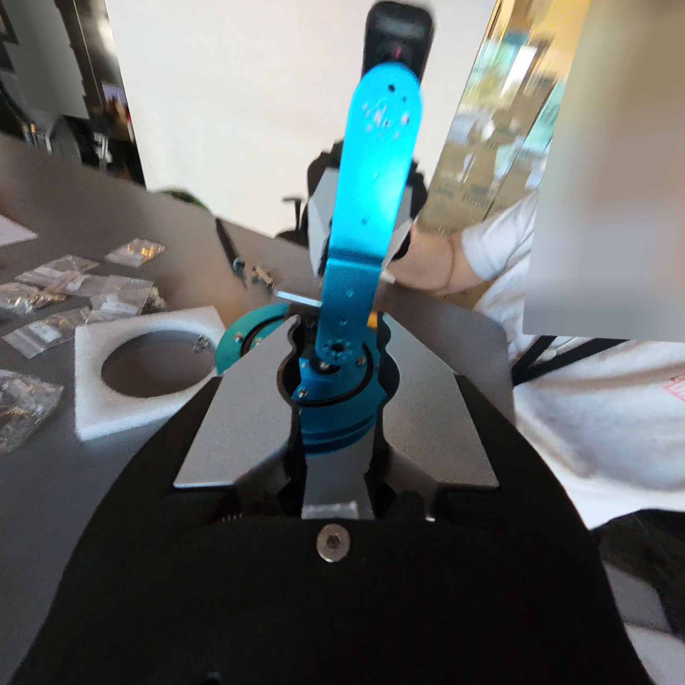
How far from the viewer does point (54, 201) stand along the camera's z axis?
1.437 ft

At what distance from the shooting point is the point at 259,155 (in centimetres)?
241.1

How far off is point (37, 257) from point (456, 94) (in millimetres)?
2288

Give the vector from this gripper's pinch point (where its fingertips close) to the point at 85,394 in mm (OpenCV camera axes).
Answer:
(-186, 52, 56)

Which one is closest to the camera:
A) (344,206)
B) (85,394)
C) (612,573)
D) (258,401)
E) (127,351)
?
(258,401)

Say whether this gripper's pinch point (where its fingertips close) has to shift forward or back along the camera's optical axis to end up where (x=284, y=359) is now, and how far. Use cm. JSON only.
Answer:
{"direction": "back", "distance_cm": 5.1}

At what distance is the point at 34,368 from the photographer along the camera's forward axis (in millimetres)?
229

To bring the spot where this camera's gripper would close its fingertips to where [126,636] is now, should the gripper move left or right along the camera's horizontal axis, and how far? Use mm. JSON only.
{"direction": "left", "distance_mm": 30}

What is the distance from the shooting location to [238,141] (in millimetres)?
2405

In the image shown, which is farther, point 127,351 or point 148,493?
point 127,351

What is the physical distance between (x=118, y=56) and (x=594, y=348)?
377.1cm

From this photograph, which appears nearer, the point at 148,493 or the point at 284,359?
the point at 148,493

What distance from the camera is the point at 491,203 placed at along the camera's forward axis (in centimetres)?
209.9

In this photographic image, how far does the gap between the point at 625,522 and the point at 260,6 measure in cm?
360.8

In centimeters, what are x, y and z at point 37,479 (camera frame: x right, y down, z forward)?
(-18.6, 8.4, 17.6)

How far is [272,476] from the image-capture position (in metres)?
0.069

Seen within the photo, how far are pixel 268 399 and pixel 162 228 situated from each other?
0.482 meters

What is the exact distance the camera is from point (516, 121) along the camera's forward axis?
71.17 inches

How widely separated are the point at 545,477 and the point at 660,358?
347mm

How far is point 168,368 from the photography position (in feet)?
0.838

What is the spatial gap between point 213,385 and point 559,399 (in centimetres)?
40.8

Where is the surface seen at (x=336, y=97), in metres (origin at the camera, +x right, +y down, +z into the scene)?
(-0.038, -1.697, 1.994)

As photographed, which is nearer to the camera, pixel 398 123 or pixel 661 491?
pixel 398 123

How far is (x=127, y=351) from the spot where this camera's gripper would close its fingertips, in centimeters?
22.2

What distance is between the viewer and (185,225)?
46.6 cm

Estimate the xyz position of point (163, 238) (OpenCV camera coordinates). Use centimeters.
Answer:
(-26.3, -15.4, 42.3)

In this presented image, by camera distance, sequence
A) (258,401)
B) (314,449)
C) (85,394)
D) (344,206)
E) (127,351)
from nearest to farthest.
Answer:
(258,401), (344,206), (314,449), (85,394), (127,351)
